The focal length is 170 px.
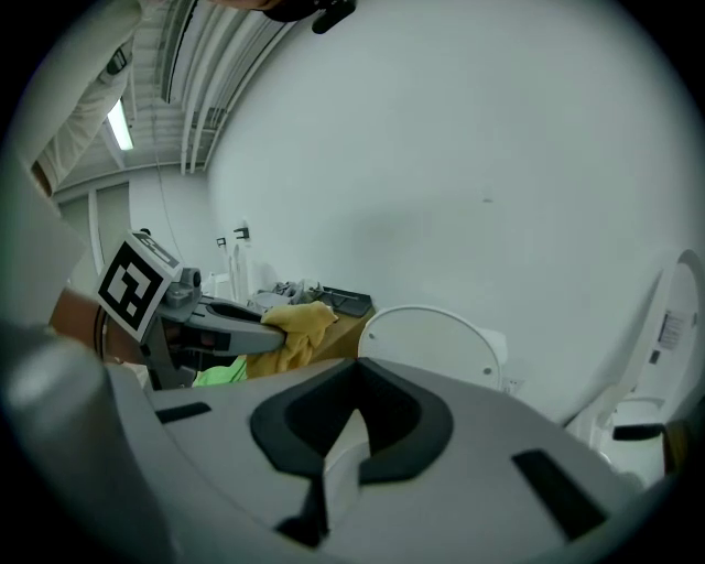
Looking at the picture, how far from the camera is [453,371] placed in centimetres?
29.1

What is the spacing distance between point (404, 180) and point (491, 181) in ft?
0.817

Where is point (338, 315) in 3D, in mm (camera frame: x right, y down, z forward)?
(-71, 153, 660)

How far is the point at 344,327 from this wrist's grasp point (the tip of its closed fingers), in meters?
0.484

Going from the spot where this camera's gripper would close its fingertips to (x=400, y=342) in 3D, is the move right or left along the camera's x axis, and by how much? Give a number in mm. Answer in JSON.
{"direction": "right", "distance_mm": 107}

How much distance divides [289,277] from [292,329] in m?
0.945

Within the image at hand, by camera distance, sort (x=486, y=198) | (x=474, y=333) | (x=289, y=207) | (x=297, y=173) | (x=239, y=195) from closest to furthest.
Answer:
(x=474, y=333) < (x=486, y=198) < (x=297, y=173) < (x=289, y=207) < (x=239, y=195)

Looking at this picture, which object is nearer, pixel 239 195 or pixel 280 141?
pixel 280 141

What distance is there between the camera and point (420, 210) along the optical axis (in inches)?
18.36

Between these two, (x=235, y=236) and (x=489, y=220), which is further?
(x=235, y=236)

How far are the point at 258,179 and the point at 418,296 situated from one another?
129.1 cm

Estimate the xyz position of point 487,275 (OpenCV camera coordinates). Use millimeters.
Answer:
(366, -5, 397)

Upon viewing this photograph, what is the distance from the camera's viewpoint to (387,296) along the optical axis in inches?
24.69

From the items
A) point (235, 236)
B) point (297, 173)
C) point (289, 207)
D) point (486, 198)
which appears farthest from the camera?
point (235, 236)

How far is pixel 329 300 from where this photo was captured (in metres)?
0.745

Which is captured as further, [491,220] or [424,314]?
[491,220]

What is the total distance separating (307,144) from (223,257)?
2.487m

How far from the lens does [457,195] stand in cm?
38.8

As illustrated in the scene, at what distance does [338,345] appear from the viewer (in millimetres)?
518

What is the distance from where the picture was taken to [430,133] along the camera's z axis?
0.369 meters

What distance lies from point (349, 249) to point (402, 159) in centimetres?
38.2

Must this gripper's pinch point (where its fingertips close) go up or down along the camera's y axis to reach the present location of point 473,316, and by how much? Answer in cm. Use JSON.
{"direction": "down", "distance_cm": 6.8}

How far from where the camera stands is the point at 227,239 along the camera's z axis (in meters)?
1.837

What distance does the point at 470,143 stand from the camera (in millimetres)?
318

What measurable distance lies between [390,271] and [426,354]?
0.325 metres

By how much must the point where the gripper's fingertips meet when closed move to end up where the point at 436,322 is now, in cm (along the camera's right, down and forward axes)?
(16.3, 3.4, 19.4)

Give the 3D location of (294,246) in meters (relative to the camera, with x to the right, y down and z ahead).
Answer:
(-0.352, -0.179, 0.911)
